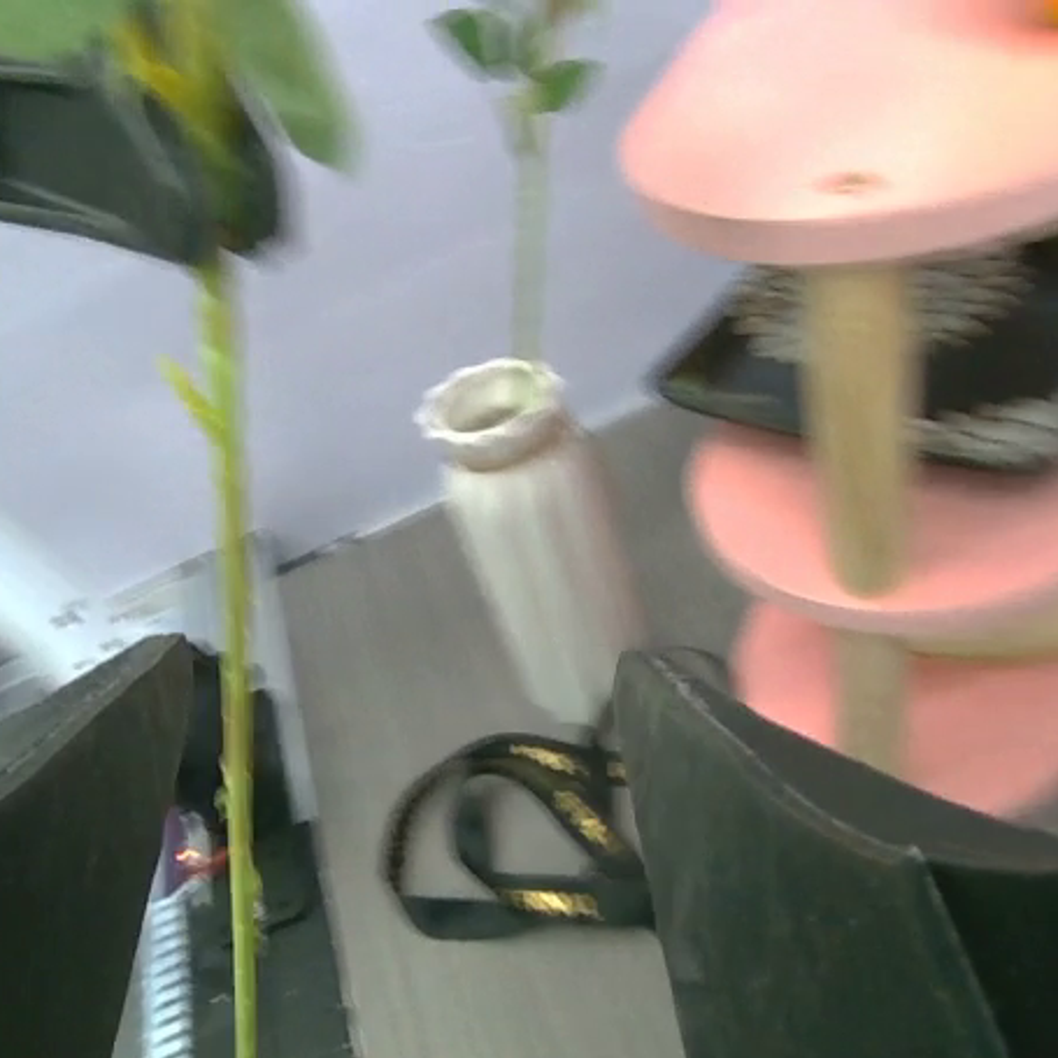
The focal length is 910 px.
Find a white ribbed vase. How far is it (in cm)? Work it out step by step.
Position in the image: (522, 475)
Edges: (473, 566), (609, 513)
Size in the image = √((609 − 473)² + (566 − 513)²) = 146 px
Physical size ≈ 8.1 cm
Depth = focal length × physical size / size in the image = 910 × 8.1 / 146 = 50.5 cm
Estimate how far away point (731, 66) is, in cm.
34.6
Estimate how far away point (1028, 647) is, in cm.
47.2
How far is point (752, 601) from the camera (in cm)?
60.9
